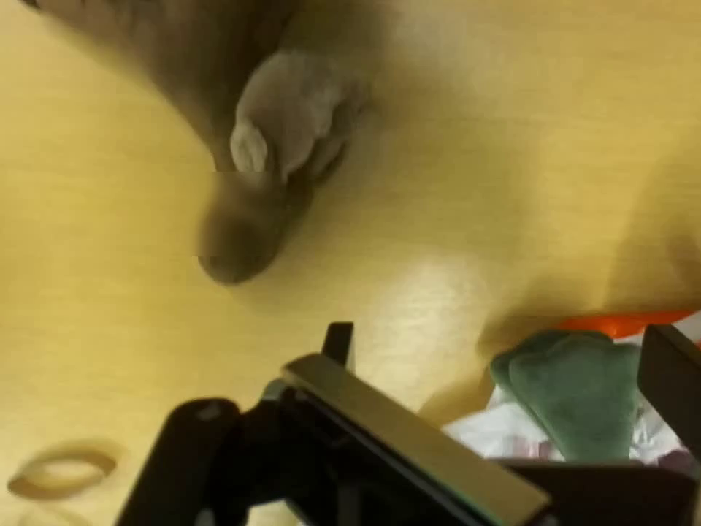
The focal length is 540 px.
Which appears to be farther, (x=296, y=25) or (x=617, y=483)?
(x=296, y=25)

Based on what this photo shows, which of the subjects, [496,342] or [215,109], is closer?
[215,109]

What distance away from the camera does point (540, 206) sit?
29.7cm

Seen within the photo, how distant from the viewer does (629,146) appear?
289mm

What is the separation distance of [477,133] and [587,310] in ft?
0.402

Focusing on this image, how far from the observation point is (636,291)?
302mm

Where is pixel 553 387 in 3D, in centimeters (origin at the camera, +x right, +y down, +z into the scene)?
(10.3, 6.3, 26.4)

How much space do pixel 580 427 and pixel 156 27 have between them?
27.4 cm

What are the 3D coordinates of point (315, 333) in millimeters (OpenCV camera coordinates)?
(-20, 41, 315)

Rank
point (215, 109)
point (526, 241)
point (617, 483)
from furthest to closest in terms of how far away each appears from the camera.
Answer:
point (526, 241)
point (215, 109)
point (617, 483)

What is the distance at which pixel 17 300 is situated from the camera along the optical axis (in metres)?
0.319

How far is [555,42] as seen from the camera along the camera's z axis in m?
0.282

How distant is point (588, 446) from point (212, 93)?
24.7 centimetres

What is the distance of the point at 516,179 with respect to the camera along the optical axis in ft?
0.968

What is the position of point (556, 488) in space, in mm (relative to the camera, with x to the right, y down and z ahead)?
(33, 36, 83)

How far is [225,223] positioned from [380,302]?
99mm

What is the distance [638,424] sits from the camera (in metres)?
0.273

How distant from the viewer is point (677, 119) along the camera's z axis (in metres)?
0.285

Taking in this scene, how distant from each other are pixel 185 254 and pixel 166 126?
0.070m

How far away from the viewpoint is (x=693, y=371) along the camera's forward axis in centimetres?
12.7

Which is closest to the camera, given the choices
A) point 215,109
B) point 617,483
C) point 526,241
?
point 617,483

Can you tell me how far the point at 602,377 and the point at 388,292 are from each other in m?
0.123

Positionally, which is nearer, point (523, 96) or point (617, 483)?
point (617, 483)
